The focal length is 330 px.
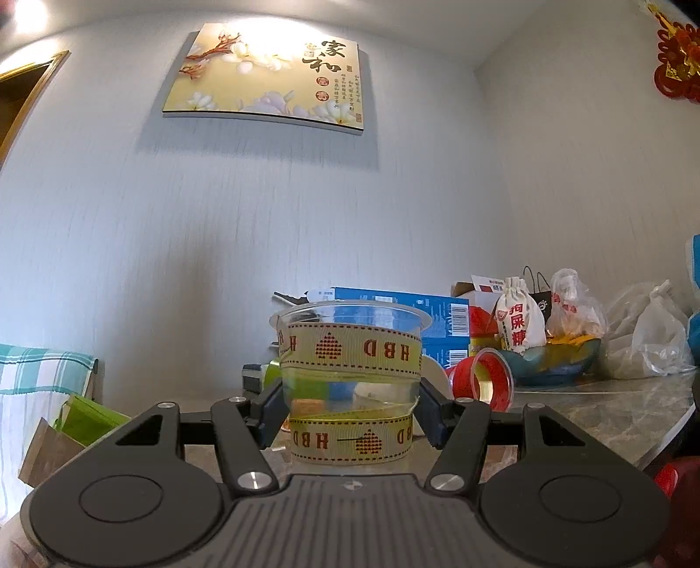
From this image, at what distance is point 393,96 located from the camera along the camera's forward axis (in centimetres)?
111.9

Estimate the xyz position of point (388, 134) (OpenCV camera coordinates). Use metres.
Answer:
(0.139, -0.644, 1.066)

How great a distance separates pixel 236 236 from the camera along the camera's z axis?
2.732ft

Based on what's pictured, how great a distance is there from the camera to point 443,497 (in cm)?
5.5

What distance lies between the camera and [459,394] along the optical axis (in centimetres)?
30.5

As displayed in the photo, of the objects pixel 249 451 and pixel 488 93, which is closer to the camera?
pixel 249 451

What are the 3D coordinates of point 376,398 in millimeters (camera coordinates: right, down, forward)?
(10, 32, 115)

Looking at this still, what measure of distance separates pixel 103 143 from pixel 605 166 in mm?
1673

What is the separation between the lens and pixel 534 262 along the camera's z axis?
1.105 meters

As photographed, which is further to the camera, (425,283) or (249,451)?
(425,283)

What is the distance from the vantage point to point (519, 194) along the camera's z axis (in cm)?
117.8

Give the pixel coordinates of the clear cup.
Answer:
[350, 384]

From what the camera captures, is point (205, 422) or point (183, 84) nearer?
point (205, 422)

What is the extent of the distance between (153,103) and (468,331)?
1.200 meters

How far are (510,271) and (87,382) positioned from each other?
1392mm

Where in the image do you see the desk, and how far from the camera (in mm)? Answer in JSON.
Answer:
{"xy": [613, 406], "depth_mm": 257}

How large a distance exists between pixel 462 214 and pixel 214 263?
0.857m

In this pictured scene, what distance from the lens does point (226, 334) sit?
30.81 inches

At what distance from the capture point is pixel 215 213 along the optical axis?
2.695ft
